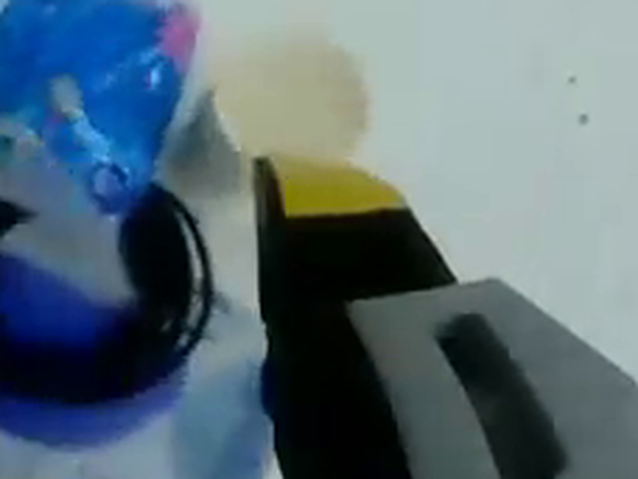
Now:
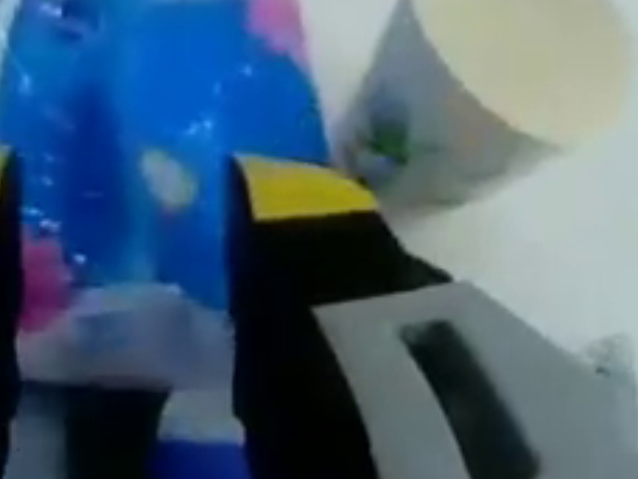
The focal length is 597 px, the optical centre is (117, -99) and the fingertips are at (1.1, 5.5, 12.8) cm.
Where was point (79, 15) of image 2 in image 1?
out of view
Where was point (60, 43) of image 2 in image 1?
[38, 4]
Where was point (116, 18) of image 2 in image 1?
out of view
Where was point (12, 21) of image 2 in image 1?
out of view
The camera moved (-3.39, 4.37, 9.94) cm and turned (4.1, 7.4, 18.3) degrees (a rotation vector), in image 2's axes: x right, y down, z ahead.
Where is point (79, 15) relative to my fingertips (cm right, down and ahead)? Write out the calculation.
In image 1: out of view, so can't triangulate
Depth by eye ≈ 17.4 cm
Right of the camera = (x - centre x) * depth / focal length = (79 - 117) * 17.4 / 597 = -1.1 cm
Down from the camera = (y - centre y) * depth / focal length = (15 - (-99)) * 17.4 / 597 = 3.3 cm
From the fingertips = (right, down, depth) - fingertips = (-1.1, 3.3, 17.4) - (1.1, 5.5, 12.8) = (-2.2, -2.2, 4.6) cm
Between the fingers? no
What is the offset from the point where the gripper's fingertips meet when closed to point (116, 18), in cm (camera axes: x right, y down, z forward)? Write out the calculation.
In image 1: out of view, so can't triangulate
Depth by eye ≈ 16.3 cm
Right of the camera = (x - centre x) * depth / focal length = (116 - 117) * 16.3 / 597 = 0.0 cm
Down from the camera = (y - centre y) * depth / focal length = (18 - (-99)) * 16.3 / 597 = 3.2 cm
From the fingertips = (right, down, depth) - fingertips = (0.0, 3.2, 16.3) - (1.1, 5.5, 12.8) = (-1.1, -2.3, 3.5) cm
Between the fingers? no
